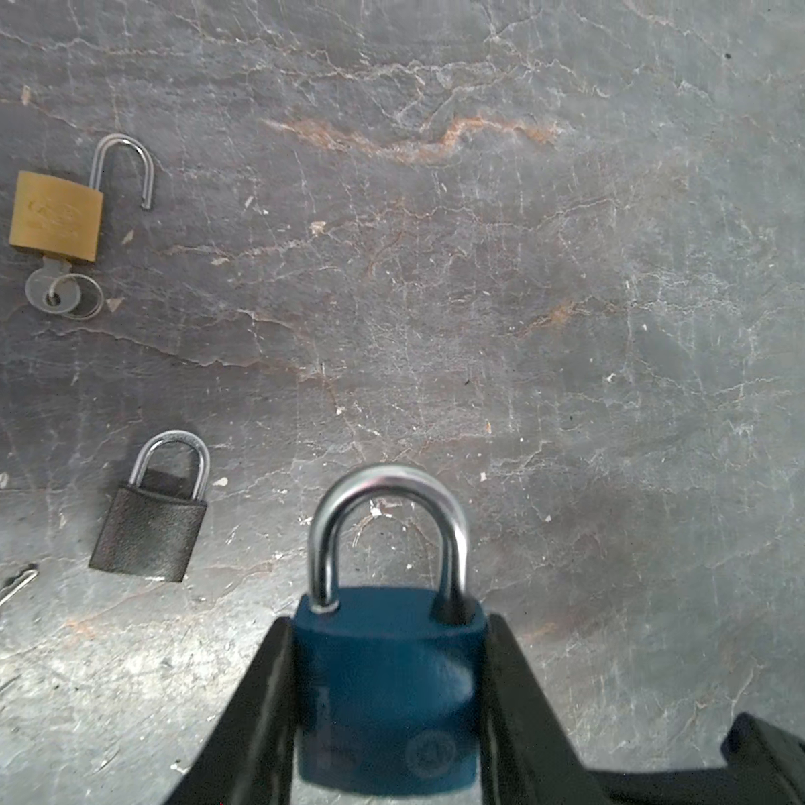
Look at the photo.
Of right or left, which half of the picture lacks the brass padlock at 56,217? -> right
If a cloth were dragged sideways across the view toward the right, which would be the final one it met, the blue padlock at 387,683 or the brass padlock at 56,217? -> the blue padlock
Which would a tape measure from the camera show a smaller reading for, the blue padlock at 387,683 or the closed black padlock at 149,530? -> the blue padlock
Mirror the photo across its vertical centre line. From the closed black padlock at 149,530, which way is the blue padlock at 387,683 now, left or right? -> left
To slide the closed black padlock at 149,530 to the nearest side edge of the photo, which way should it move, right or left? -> left
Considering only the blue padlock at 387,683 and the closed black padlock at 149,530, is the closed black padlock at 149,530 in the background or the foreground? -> the background
